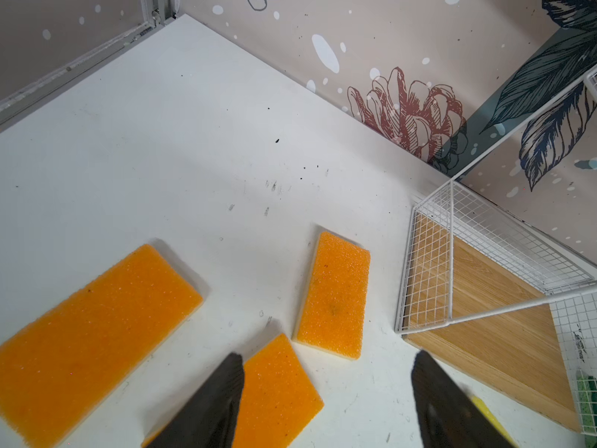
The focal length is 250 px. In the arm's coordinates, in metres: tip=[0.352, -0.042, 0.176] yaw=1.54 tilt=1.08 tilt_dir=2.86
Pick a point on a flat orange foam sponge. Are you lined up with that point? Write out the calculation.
Flat orange foam sponge: pixel (280, 387)
Where the gripper would land if lowered straight down: (245, 378)
Gap right in the picture ≈ 0.028 m
Gap up in the picture ≈ -0.006 m
Picture right, in the arm's axes = (cos(yaw), sin(yaw)) = (cos(1.54), sin(1.54)) = (0.031, 1.000)
Picture up, in the arm's axes = (-sin(yaw), cos(yaw)) = (-1.000, 0.031)
Move = gap right × picture right + gap up × picture up = 0.028 × (0.031, 1.000) + (-0.006) × (-1.000, 0.031) = (0.007, 0.028) m
Goal = tip + move = (0.352, -0.042) + (0.007, 0.028) = (0.359, -0.014) m
Distance to move = √(0.007² + 0.028²) = 0.029 m
Lined up (within 0.02 m)? 0.029 ≥ 0.02, so no
